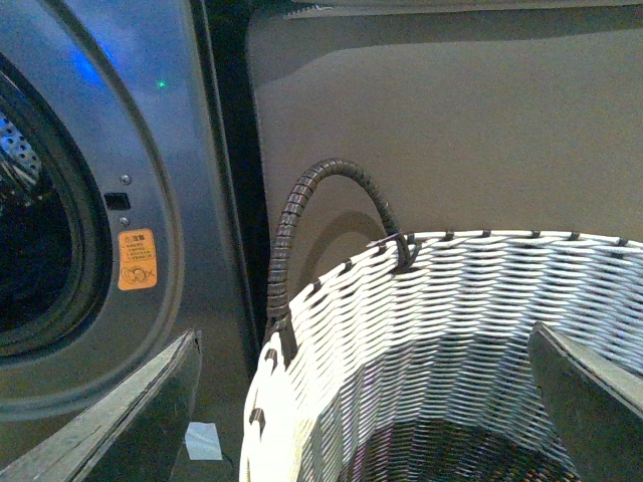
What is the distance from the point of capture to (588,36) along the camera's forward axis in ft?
0.92

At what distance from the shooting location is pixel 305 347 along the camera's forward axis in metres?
0.27

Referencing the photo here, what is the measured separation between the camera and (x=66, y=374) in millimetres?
433

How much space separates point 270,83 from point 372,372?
0.27 m

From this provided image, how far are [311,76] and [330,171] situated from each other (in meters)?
0.08

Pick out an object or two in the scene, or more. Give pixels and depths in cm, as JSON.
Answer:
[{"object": "white woven basket", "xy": [452, 332], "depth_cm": 39.9}]

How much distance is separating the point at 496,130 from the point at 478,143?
1.6 centimetres

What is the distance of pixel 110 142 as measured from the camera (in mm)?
300

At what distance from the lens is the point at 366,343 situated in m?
0.34

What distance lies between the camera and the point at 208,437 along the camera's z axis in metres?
0.48

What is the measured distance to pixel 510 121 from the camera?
0.31 metres

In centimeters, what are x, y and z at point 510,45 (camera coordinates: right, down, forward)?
(13.6, -14.4, 28.5)

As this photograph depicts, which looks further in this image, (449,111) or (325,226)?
(325,226)

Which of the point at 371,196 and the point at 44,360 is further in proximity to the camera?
the point at 44,360

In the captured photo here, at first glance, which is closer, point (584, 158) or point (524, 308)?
point (584, 158)

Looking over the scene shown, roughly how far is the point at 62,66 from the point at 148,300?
0.20 metres

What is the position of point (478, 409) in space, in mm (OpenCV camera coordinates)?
(180, 188, 457)

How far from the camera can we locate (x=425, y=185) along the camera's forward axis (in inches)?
13.11
